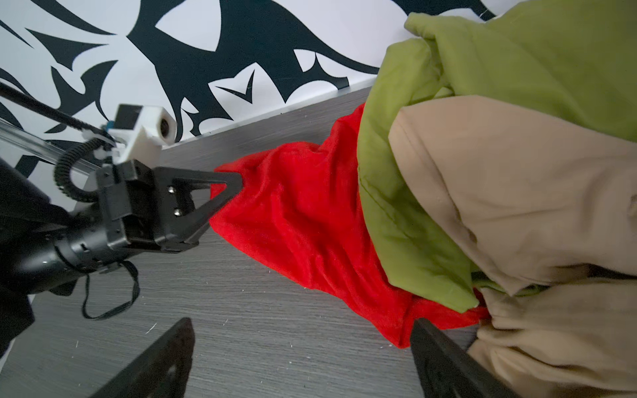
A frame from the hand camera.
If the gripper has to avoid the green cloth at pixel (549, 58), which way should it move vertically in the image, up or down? down
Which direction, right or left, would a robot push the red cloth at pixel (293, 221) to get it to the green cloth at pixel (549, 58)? right
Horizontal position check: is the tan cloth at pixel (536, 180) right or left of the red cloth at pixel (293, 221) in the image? right
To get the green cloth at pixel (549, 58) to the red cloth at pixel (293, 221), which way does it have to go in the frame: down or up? down
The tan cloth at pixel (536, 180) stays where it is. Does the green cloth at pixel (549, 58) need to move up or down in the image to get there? down
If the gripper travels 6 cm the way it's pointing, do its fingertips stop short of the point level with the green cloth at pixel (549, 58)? Yes.
